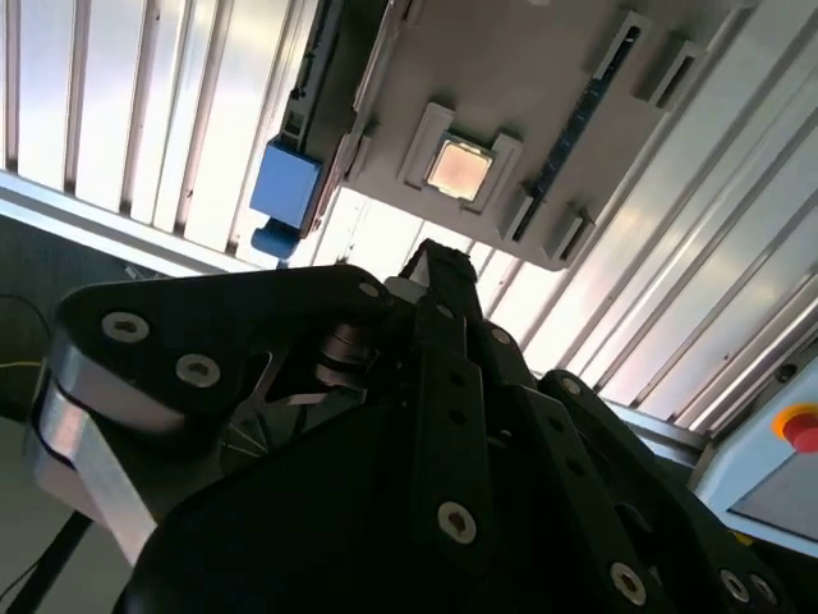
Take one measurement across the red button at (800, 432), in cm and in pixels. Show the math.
True span ~ 2.7 cm
Edges: (800, 415), (800, 452)
Span in the image = 452 - 415 = 37 px
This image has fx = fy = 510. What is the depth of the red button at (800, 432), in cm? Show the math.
Distance from the camera = focal length * true span / span in the image = 510 * 2.7 / 37 = 37.2 cm
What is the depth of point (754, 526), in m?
0.45
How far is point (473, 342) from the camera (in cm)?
13.0
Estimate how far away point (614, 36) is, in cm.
27.4
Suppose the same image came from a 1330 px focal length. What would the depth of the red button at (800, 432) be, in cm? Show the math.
Distance from the camera = focal length * true span / span in the image = 1330 * 2.7 / 37 = 97.1 cm
